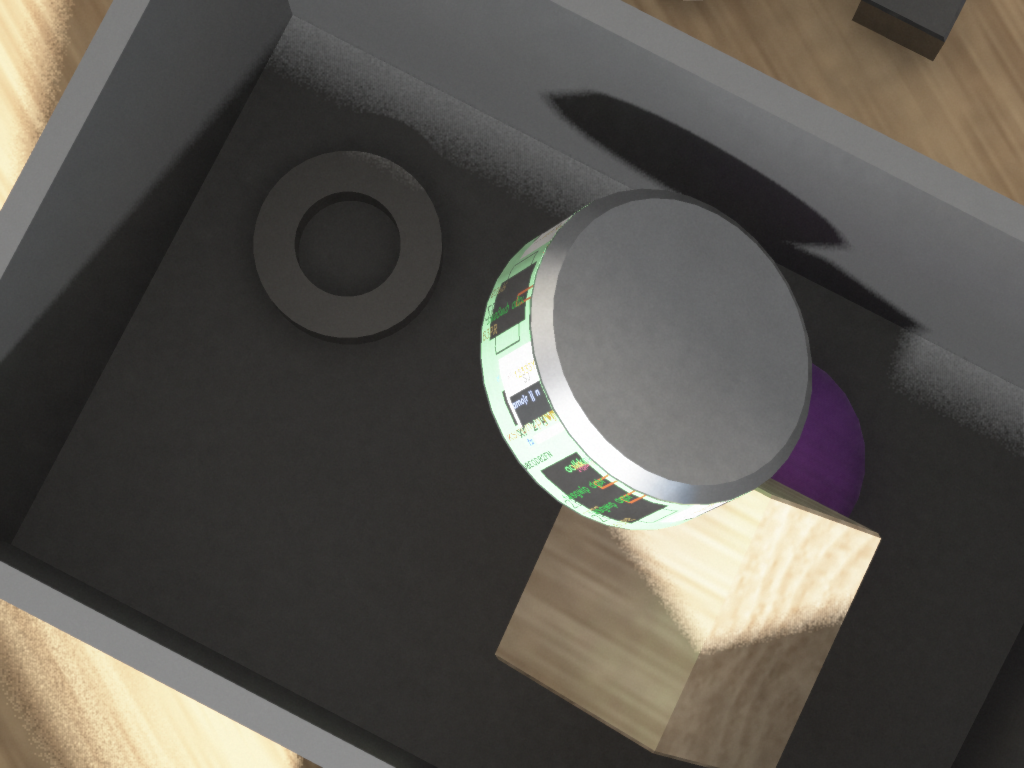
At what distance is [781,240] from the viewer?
103.9cm

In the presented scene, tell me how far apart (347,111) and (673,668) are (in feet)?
0.78

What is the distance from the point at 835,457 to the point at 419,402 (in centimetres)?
13.6

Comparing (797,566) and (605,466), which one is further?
(797,566)

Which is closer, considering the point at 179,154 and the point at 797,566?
the point at 797,566

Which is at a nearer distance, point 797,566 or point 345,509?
point 797,566

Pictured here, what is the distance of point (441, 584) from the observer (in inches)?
42.26

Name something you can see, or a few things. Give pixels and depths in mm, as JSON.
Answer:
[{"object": "block", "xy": [693, 622], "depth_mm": 937}]

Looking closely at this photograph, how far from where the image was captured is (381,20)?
40.15 inches

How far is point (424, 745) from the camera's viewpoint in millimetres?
1069

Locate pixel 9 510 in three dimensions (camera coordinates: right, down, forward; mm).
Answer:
(-148, 37, 1043)

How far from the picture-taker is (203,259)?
1.08m

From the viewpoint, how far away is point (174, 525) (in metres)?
1.07

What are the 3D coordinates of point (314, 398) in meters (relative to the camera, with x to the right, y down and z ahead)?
(-0.060, 0.004, 1.079)

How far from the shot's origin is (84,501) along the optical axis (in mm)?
1076

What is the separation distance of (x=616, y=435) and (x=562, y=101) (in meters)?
0.14

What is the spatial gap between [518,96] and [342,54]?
0.08 metres

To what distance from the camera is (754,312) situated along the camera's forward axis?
921 mm
